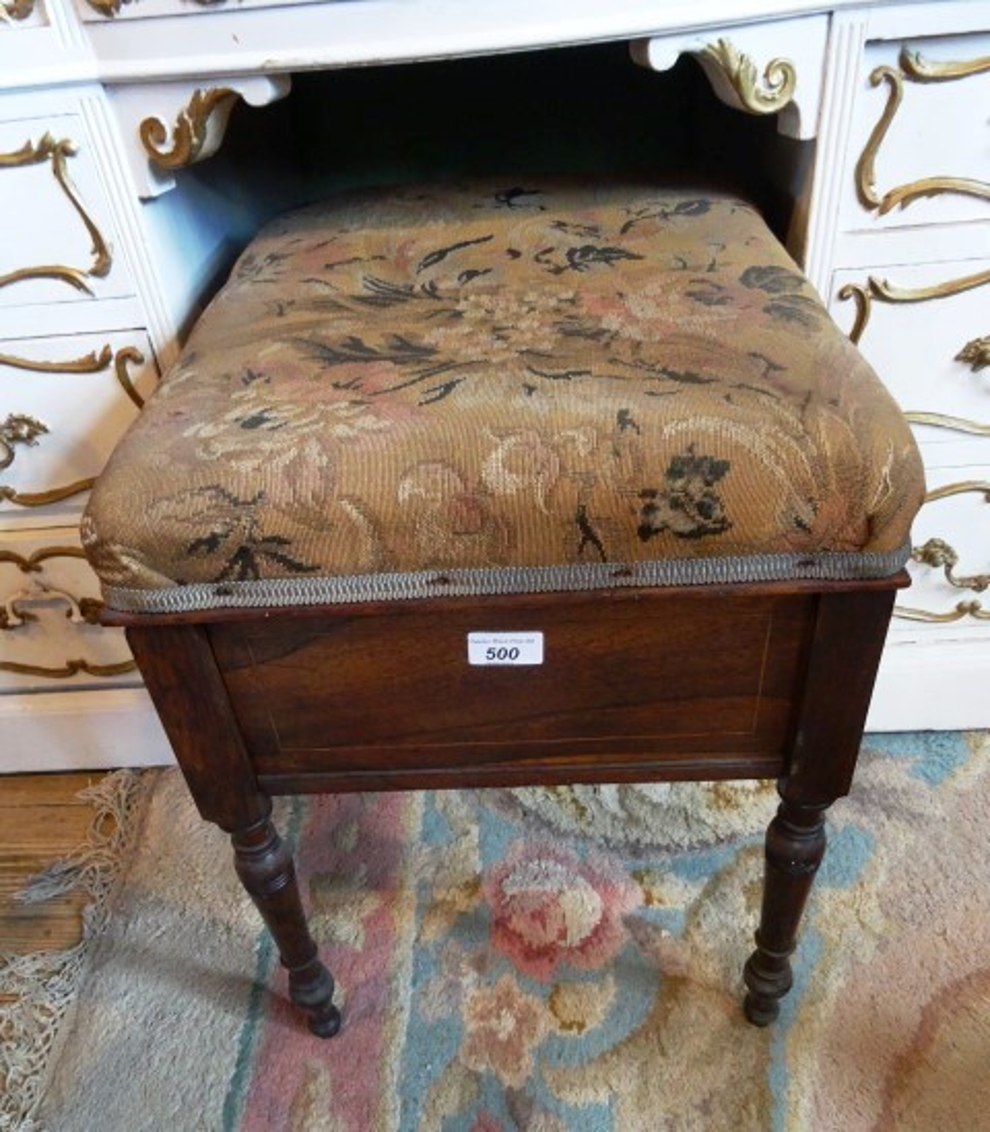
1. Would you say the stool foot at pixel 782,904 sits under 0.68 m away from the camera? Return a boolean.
False
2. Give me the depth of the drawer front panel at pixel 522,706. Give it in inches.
~33.0 in.
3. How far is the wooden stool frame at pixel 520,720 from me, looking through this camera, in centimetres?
~84.5 cm.
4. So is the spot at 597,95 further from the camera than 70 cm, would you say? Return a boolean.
True
